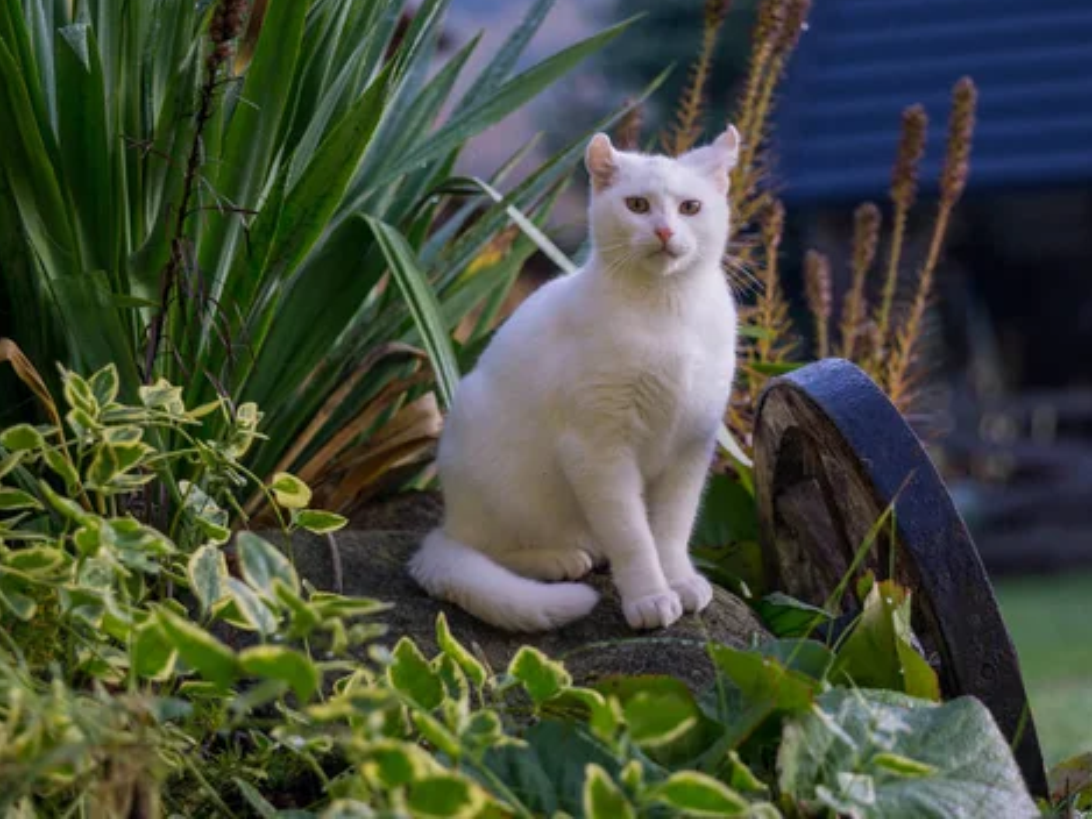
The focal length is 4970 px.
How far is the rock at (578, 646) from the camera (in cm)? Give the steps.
Endpoints: (265, 528), (712, 668)
Real span ≈ 34.3 cm
Span in the image = sqrt((712 - 265)^2 + (668 - 528)^2) = 468 px
Distance = focal length * real span / span in the image = 4970 * 34.3 / 468 = 364.3 cm
